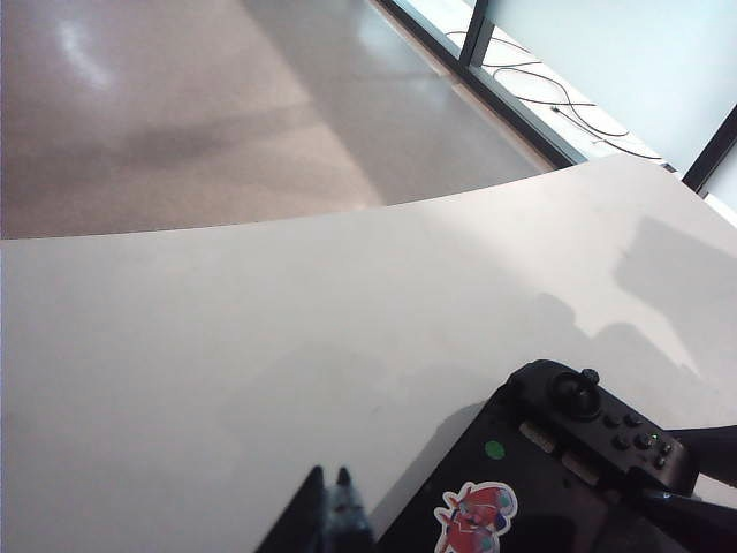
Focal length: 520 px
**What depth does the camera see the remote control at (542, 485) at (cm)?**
26.5

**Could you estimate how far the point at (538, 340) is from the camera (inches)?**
14.5

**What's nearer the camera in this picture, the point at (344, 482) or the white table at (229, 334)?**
point at (344, 482)

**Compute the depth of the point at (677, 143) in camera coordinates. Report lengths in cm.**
148.0

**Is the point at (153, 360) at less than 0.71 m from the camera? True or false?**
True

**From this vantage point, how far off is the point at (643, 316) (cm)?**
40.6

